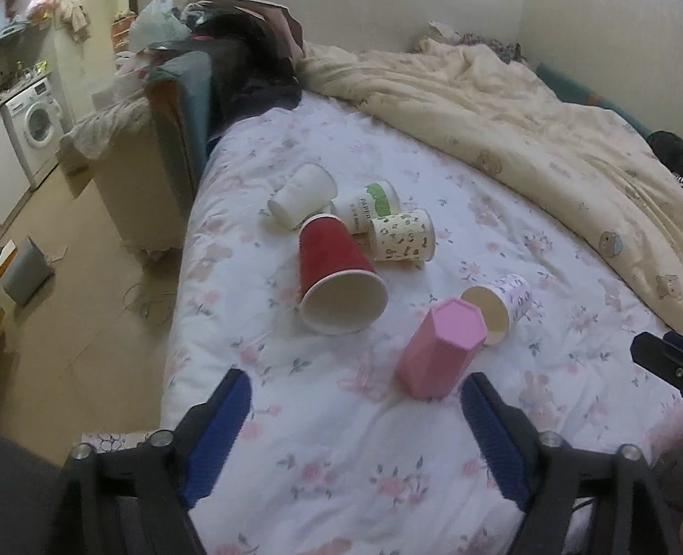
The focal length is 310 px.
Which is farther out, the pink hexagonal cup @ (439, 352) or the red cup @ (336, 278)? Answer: I think the red cup.
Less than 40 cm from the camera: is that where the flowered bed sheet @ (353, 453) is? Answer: yep
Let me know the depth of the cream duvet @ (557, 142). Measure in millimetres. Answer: About 658 mm from the camera.
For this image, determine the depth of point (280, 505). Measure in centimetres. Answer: It's 20.2 cm away.
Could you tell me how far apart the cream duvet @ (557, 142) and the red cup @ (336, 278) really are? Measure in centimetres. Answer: The distance is about 80.3 cm.
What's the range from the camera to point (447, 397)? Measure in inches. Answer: Somewhere near 11.4 in.
